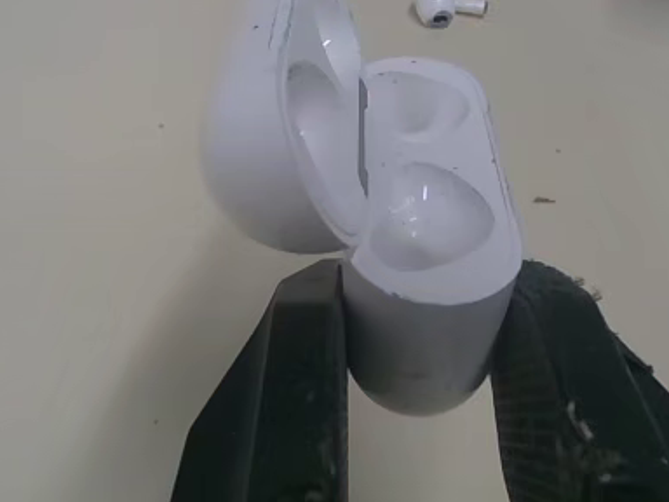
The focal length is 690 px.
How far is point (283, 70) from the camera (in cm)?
7.2
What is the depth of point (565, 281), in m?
0.081
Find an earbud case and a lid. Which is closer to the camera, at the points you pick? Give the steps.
Earbud case: pixel (344, 126), depth ~ 9.0 cm
Lid: pixel (281, 140), depth ~ 6.8 cm
Depths: 6.8 < 9.0
Closer to the camera: lid
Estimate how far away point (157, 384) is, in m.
0.157
